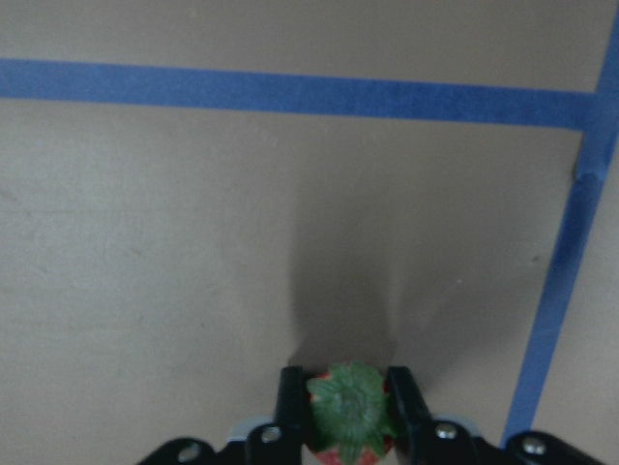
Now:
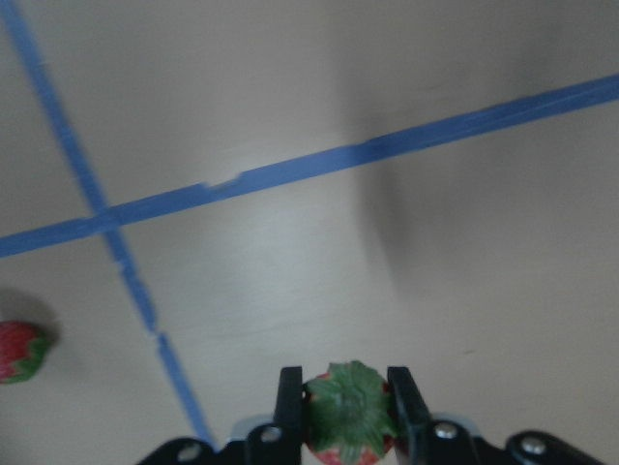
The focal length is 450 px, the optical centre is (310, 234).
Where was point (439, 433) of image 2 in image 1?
on the gripper
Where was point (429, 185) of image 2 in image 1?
out of view
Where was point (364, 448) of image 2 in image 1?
moved
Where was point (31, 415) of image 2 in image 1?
out of view
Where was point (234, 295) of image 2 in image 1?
out of view
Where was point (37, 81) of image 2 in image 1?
out of view
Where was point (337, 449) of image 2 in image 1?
moved
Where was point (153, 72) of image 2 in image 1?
out of view
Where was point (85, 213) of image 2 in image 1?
out of view
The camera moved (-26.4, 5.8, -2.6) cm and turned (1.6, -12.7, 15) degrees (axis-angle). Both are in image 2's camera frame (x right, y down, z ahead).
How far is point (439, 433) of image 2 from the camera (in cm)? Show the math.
In image 1: it moves with the camera, so can't triangulate
Depth by eye ≈ 11.1 cm
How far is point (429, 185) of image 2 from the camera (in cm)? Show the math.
In image 1: out of view, so can't triangulate
Depth by eye ≈ 19.4 cm
